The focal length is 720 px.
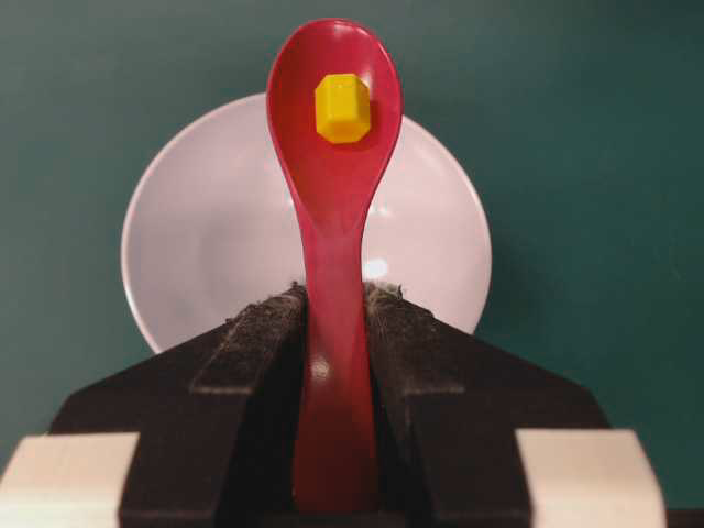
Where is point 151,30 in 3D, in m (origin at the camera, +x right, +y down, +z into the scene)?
(-0.113, -0.140, 0.410)

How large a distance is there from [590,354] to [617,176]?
0.108 metres

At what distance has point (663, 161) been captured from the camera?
407mm

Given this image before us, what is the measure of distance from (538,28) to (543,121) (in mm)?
68

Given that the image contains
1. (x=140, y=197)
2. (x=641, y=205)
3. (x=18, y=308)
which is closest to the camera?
(x=140, y=197)

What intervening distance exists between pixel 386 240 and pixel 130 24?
0.201m

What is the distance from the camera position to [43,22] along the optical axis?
0.405 meters

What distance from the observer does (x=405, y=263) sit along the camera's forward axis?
33.9 cm

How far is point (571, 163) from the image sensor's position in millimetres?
401

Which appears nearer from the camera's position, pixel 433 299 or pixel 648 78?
pixel 433 299

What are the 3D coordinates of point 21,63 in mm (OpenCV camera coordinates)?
(-180, -116, 393)

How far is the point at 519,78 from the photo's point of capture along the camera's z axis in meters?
0.421

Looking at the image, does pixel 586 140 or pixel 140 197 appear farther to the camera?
pixel 586 140

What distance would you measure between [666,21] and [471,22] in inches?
4.96

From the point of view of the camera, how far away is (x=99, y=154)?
0.376 m

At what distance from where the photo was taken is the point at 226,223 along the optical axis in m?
0.342

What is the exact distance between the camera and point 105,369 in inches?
13.17

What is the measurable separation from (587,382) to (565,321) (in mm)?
32

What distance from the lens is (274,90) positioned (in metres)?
0.168

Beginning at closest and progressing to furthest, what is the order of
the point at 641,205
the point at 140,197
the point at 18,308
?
the point at 140,197
the point at 18,308
the point at 641,205

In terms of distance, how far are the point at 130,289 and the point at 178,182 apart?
0.060 meters

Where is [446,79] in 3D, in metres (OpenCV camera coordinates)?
(0.057, -0.113, 0.416)
